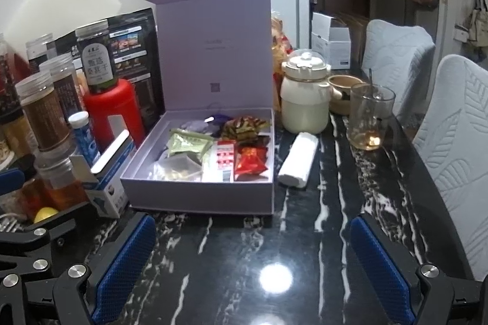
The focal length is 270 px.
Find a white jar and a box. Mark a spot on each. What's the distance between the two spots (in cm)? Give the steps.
White jar: pixel (305, 89), depth ≈ 47.1 cm
Box: pixel (214, 33), depth ≈ 46.5 cm
Difference in the image plane ≈ 19.9 cm
Depth difference = 47.1 - 46.5 = 0.6 cm
Straight-line distance = sqrt(difference in the image plane^2 + depth difference^2) = sqrt(19.9^2 + 0.6^2) = 19.9 cm
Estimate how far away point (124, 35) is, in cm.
46.3
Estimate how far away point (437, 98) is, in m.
0.446
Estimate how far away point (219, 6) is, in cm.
44.3
